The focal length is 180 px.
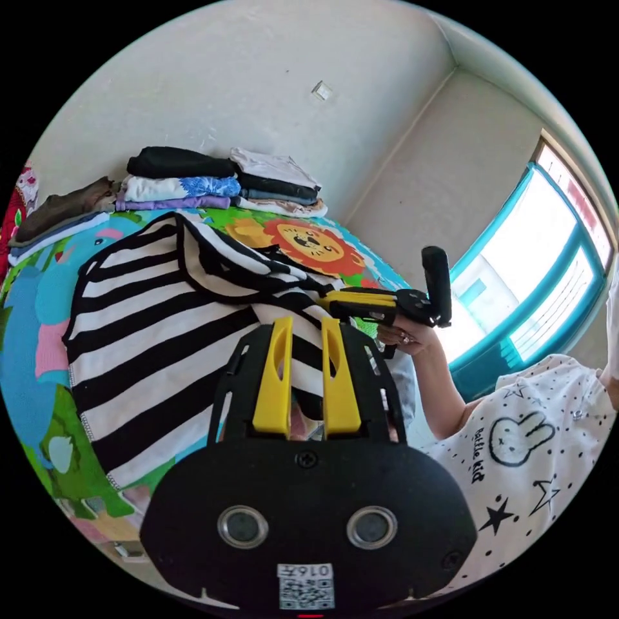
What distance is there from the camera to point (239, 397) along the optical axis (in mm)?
69

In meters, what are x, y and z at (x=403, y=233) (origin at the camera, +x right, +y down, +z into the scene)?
(1.056, -0.951, 1.827)

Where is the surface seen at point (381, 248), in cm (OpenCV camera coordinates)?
(84.4, -82.0, 203.3)

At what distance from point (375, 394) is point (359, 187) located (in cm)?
235.2

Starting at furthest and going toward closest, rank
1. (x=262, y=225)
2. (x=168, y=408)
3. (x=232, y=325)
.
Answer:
(x=262, y=225)
(x=232, y=325)
(x=168, y=408)

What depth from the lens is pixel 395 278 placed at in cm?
87.7

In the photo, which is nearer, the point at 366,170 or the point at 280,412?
the point at 280,412

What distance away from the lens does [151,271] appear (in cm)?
27.9

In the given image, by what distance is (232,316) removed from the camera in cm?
30.5

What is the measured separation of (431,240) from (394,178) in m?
0.85

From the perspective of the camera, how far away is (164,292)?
0.27 metres

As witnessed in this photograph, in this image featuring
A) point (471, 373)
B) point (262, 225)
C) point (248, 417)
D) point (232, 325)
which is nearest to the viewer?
point (248, 417)

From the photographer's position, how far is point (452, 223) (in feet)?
4.82

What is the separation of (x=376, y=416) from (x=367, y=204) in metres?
2.44

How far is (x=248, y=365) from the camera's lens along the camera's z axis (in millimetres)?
83

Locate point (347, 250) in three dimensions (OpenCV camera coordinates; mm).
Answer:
(172, -314, 830)

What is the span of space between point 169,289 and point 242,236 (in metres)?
0.34

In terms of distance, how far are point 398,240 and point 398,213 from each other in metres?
0.32

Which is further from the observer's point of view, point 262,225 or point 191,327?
point 262,225

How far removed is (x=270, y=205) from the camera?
78.2 centimetres

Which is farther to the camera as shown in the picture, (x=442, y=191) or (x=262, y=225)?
(x=442, y=191)

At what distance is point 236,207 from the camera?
27.45 inches

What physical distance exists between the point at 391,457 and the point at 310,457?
0.03 metres
